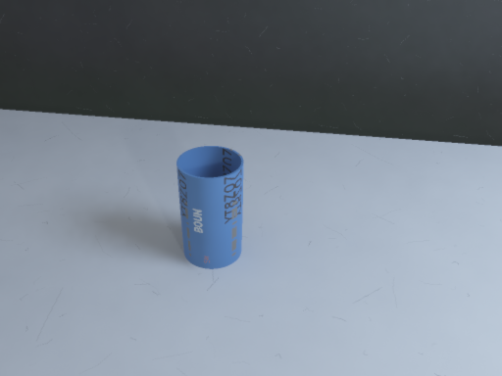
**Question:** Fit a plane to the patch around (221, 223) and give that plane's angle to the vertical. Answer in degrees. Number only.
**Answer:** 1

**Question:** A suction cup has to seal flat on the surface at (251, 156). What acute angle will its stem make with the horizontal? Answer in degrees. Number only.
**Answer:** 90

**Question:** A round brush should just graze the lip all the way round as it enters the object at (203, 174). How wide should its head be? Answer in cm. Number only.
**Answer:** 4

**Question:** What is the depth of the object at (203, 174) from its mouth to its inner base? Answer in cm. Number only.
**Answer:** 6

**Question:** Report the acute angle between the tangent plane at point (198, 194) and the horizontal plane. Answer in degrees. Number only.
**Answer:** 90

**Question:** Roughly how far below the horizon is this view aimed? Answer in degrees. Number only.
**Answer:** 33

